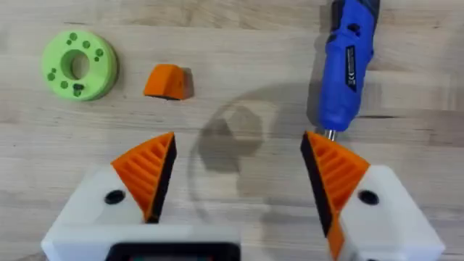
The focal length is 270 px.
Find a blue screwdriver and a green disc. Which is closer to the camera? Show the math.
Blue screwdriver: pixel (355, 13), depth ~ 29.7 cm
Green disc: pixel (76, 43), depth ~ 32.7 cm
Compare the depths: 29.7 < 32.7
Closer: blue screwdriver
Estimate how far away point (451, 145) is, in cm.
33.7
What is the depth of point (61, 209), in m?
0.360
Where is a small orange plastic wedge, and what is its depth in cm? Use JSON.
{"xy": [164, 87], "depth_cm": 26.4}
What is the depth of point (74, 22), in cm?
34.7
